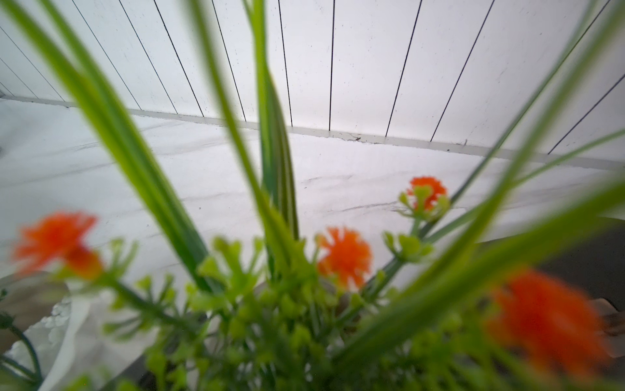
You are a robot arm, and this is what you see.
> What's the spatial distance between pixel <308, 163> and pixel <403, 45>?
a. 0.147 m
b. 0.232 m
a
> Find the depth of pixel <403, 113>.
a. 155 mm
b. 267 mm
b
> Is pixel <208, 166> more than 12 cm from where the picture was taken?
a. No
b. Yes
b
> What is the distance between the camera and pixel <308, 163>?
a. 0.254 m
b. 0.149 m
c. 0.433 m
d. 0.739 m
a
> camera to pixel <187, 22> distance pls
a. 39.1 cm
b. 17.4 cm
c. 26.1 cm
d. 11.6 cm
c
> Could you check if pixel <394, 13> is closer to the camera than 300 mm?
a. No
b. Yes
b
